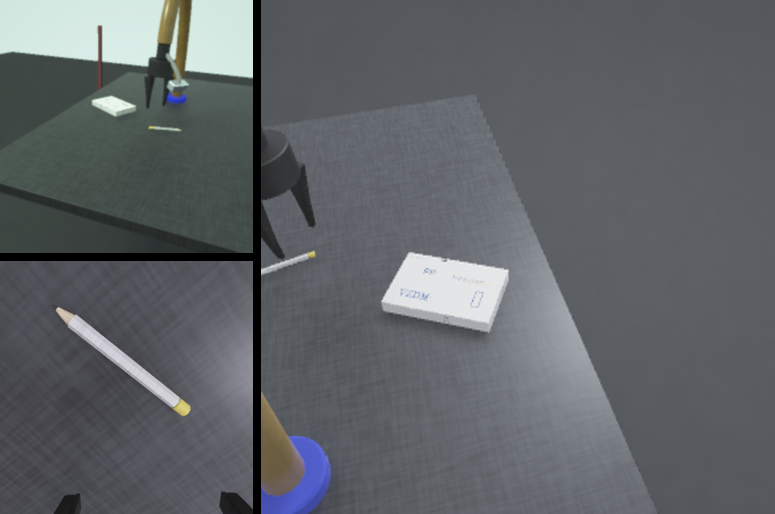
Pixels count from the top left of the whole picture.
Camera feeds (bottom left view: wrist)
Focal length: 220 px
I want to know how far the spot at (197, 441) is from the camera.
162 millimeters
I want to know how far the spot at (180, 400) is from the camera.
146 millimeters
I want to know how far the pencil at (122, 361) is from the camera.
136 millimeters
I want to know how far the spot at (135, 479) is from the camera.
169 millimeters
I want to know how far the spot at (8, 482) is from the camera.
166 millimeters
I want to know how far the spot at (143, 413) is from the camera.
155 millimeters
